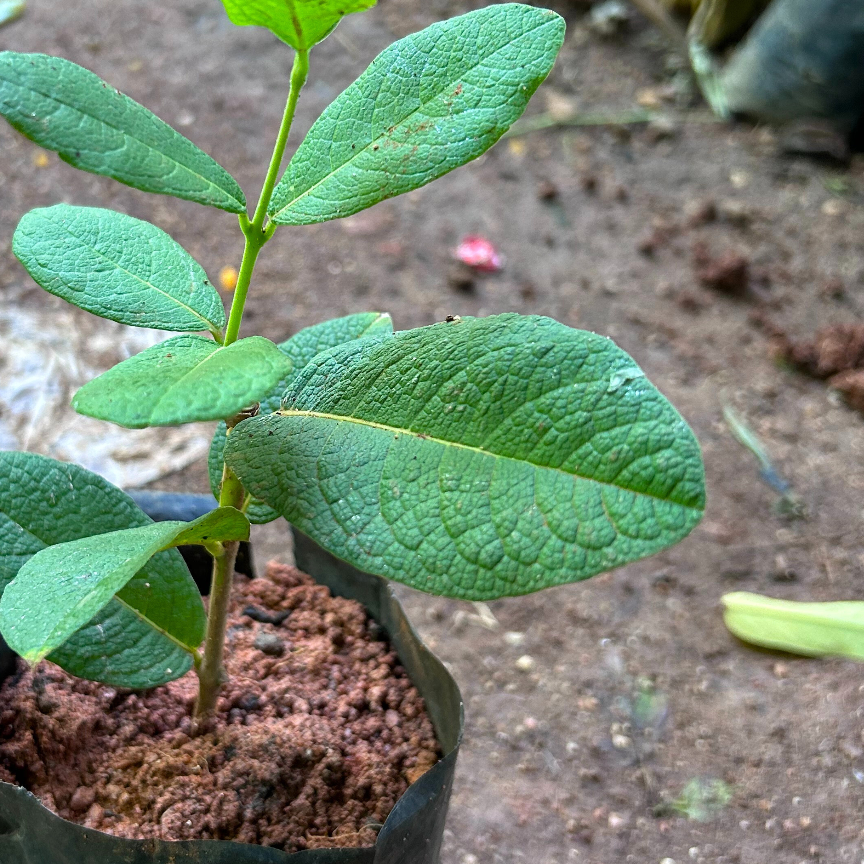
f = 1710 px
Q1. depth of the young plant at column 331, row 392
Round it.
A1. 38 cm

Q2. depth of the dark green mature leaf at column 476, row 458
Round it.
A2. 35 cm

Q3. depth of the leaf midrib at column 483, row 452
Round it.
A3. 35 cm

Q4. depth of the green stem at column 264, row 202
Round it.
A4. 38 cm

